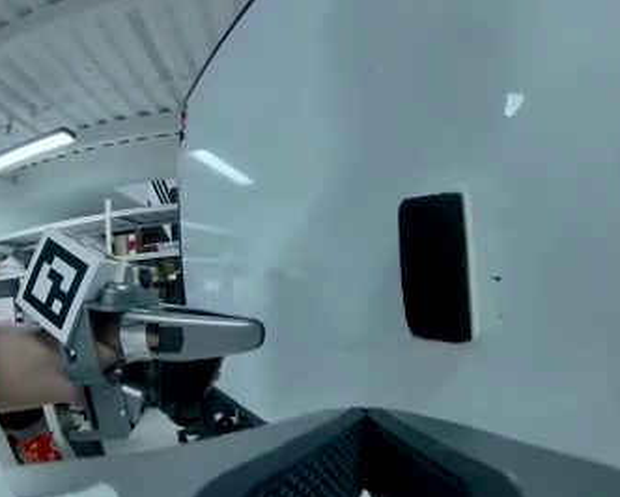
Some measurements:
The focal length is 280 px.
Tell me the distance from the camera to pixel column 361, row 298. (Unit: centimeters)
Answer:
Approx. 29.4 centimeters
Depth-wise, how much farther is pixel column 368, row 221 than pixel column 415, row 208 (centimeters)?
Answer:
Approx. 5.0 centimeters
Pixel column 234, row 275 or pixel column 589, row 286: which one is nearer the camera?
Answer:
Pixel column 589, row 286
In the actual world, pixel column 368, row 221 is how far from pixel column 589, row 286 (centimeters)?
Answer:
Approx. 20.6 centimeters
How far does the camera sit from pixel column 471, row 25 (centimeters)?
Answer:
Approx. 19.1 centimeters
Compute the depth of pixel column 615, row 197 in camera coordinates. (Unit: centimeters)
Answer:
Approx. 11.7 centimeters
How far is pixel column 234, row 275 from pixel column 615, row 197 (centimeters)?
Answer:
Approx. 55.3 centimeters
